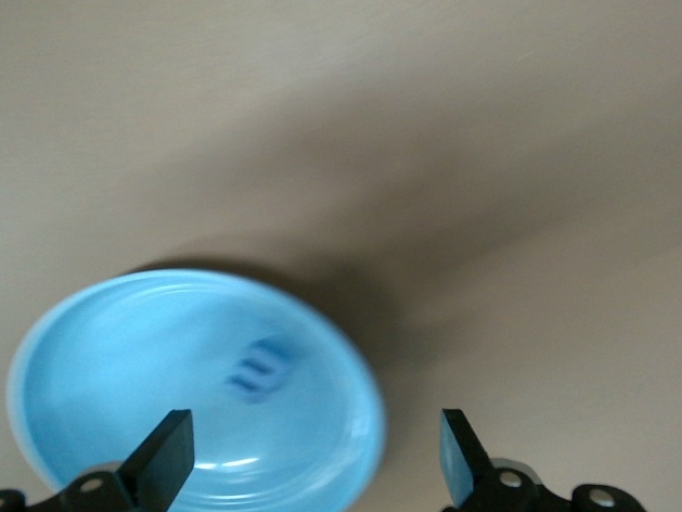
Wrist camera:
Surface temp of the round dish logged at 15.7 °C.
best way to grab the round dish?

Pinch it gently by the rim.

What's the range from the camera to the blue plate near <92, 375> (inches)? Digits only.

9.3

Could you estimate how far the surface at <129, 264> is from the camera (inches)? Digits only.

8.7

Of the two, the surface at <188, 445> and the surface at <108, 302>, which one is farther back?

surface at <108, 302>

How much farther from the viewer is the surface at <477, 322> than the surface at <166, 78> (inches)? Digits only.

1.8

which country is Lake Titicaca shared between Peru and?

Lake Titicaca is shared between Peru and Bolivia.

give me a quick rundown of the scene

A round, glossy blue dish sits on a plain beige surface, partly behind one of the dark gripper fingers. Soft shadows stretch across the surface, and the image is a bit blurry.

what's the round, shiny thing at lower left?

It's a light blue bowl or shallow dish.

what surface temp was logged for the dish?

15.7 °C

